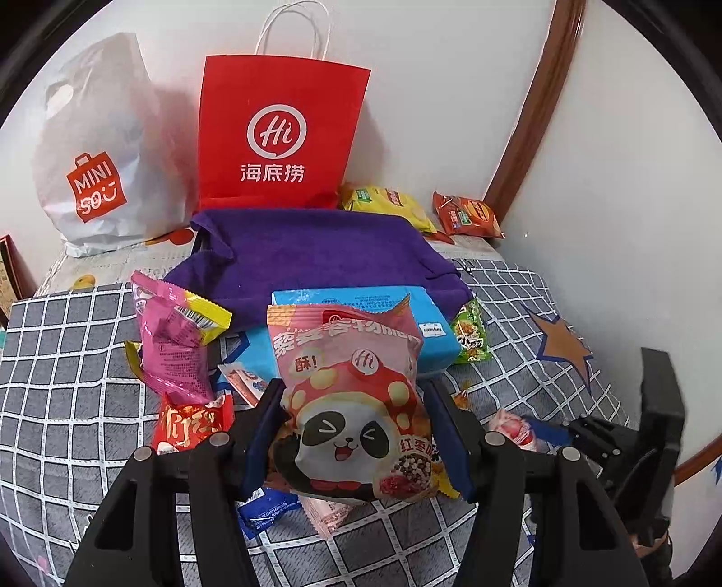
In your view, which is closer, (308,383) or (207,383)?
(308,383)

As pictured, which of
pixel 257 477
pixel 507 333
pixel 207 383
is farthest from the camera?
pixel 507 333

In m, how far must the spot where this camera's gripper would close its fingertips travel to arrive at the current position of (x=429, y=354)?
0.113

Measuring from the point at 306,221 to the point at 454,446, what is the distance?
1.292ft

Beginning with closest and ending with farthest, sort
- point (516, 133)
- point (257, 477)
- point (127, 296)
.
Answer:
1. point (257, 477)
2. point (127, 296)
3. point (516, 133)

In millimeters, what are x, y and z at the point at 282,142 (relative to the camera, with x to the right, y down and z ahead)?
(-105, -245, 330)

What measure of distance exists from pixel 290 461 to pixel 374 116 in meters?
0.550

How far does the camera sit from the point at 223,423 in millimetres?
180

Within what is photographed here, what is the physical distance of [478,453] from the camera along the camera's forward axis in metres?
0.068

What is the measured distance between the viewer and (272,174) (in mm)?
362

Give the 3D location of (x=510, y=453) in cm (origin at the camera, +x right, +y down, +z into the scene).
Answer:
(4.5, 4.0, 6.4)

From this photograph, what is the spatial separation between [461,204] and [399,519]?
0.632 m

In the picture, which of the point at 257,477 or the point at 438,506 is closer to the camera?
the point at 257,477

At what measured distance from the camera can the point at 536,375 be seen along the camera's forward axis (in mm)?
295

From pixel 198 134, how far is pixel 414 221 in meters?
0.400

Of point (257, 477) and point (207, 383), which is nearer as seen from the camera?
point (257, 477)

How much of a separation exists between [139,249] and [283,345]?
0.364 meters

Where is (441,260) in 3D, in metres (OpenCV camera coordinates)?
(0.122, -0.077, 0.377)

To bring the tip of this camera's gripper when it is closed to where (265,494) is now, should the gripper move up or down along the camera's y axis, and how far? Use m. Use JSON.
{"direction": "down", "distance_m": 0.084}

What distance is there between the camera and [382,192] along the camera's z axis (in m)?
0.504

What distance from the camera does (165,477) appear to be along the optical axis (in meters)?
0.057

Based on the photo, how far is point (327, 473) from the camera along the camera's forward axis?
81 millimetres

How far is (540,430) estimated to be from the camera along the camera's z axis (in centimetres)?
19.4

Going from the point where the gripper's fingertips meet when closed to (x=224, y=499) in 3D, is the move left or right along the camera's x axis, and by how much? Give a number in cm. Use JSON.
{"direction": "left", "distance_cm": 3.1}

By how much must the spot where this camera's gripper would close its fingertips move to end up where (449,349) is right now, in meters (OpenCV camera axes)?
(0.082, -0.004, 0.102)

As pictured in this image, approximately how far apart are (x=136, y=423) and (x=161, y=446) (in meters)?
0.044

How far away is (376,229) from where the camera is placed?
17.52 inches
